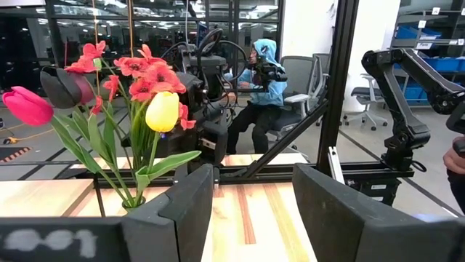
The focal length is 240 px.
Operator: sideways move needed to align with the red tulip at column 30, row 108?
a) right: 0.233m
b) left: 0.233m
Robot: b
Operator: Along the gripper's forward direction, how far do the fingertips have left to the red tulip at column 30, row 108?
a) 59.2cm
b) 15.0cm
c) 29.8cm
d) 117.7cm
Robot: b
